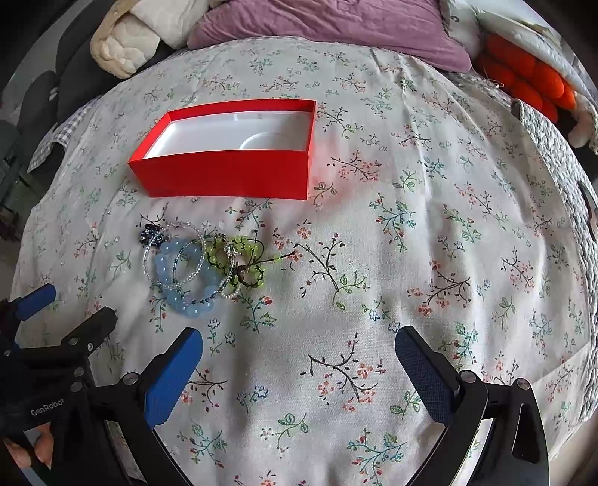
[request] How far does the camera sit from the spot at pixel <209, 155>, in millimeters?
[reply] About 161 mm
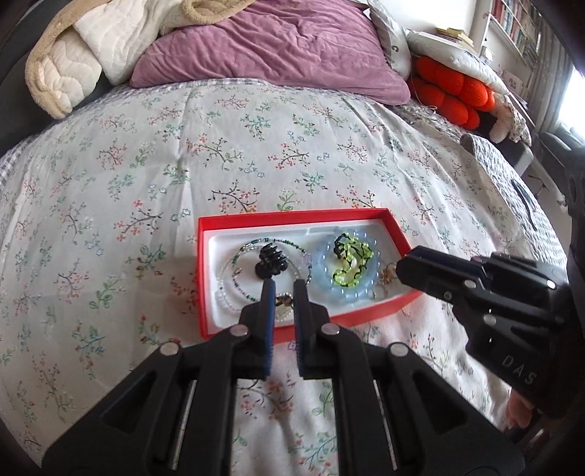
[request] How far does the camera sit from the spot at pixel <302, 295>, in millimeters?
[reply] About 104 mm
